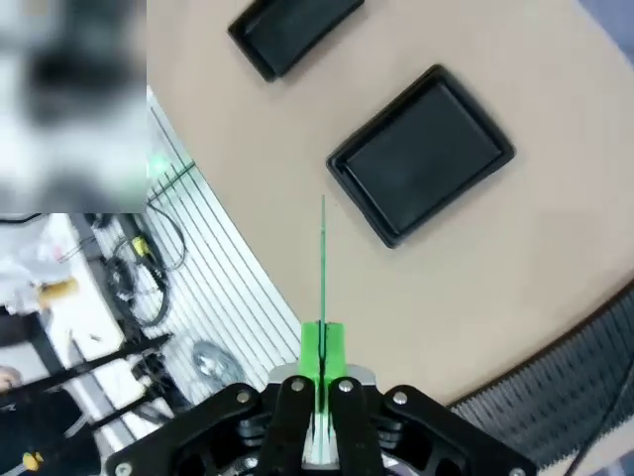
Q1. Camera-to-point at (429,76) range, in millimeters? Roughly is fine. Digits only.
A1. 365

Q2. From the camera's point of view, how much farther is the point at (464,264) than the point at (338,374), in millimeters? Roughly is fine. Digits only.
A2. 294

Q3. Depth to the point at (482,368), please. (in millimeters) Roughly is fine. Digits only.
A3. 416

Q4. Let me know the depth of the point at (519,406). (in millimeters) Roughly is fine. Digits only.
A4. 379

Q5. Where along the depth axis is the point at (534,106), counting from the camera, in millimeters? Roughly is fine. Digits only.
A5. 345

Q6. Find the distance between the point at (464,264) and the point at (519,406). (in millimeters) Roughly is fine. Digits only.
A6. 207

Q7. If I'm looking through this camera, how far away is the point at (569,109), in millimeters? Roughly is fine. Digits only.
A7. 326

